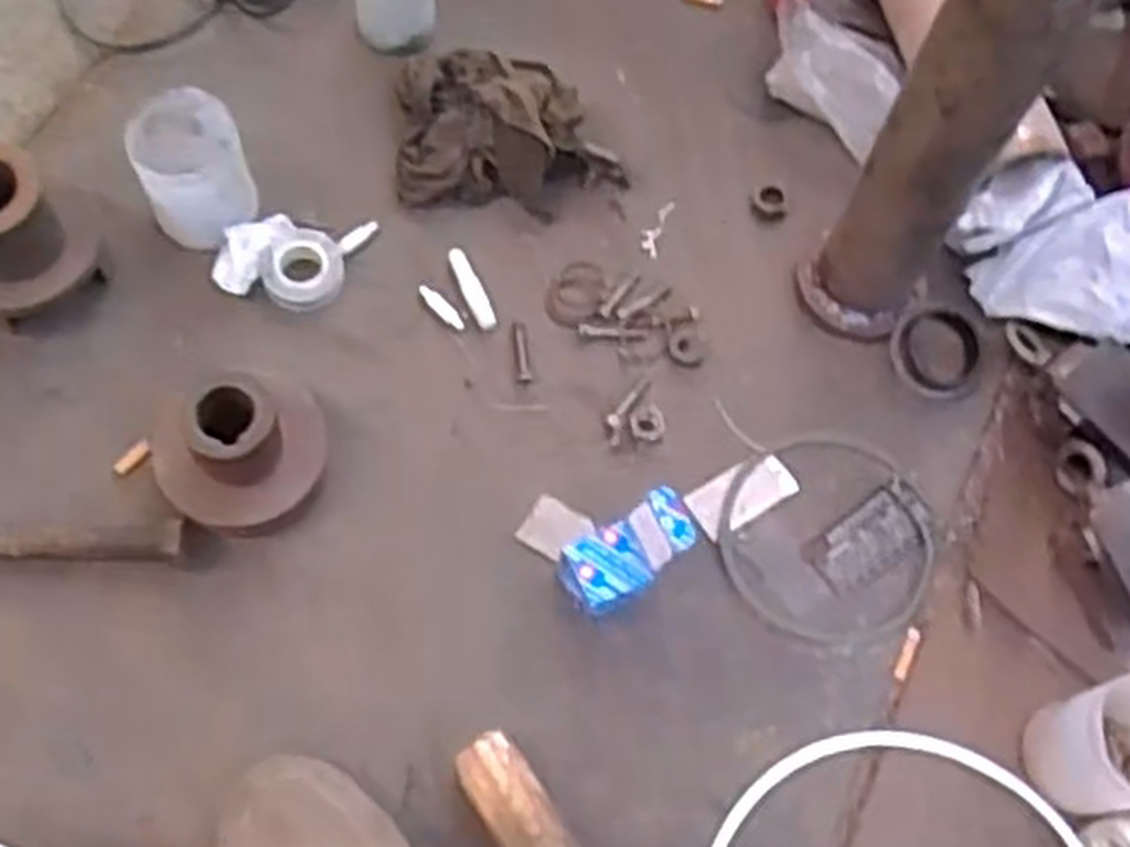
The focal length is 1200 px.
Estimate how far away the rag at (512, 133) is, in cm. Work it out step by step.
Edges: (395, 169), (626, 169)
True size ~ 18.4 cm
Size in the image = 626 - 395 = 231 px
Depth = focal length * true size / size in the image = 1200 * 18.4 / 231 = 95.6 cm
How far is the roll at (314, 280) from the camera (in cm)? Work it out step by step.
Edges: (259, 270), (345, 270)
True size ~ 6.4 cm
Size in the image = 345 - 259 = 86 px
Depth = focal length * true size / size in the image = 1200 * 6.4 / 86 = 89.3 cm
